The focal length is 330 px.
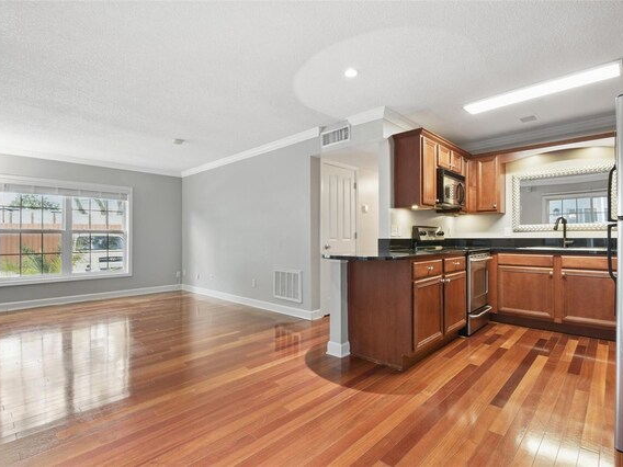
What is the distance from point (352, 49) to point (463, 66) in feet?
3.12

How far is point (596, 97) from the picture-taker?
319 cm

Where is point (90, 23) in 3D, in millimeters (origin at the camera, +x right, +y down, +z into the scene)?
(-1410, -1342, 2169)

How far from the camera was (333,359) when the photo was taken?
2.95m

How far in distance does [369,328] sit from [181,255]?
17.6ft

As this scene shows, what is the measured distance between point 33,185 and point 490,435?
6.83 m

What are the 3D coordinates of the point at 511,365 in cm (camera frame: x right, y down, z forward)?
(168, 111, 273)

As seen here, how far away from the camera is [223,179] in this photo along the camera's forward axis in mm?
6020

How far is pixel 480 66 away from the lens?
8.68ft

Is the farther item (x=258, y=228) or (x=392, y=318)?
(x=258, y=228)

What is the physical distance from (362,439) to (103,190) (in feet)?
20.4

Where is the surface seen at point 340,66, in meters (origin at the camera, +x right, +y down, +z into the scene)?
(0.24, -1.35, 2.68)

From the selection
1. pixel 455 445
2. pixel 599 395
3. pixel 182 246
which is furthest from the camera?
pixel 182 246

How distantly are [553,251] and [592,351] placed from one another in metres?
1.07

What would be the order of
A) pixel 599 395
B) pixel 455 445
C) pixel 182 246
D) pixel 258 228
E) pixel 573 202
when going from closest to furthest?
pixel 455 445, pixel 599 395, pixel 573 202, pixel 258 228, pixel 182 246

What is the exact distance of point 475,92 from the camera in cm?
312

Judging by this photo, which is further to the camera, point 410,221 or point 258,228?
point 258,228

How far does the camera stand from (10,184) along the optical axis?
530 cm

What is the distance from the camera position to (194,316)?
4.68m

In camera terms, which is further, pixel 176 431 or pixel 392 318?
pixel 392 318

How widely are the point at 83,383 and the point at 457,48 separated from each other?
3.75 meters

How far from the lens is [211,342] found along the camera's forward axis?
3.50 metres

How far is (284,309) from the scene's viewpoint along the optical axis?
15.7ft
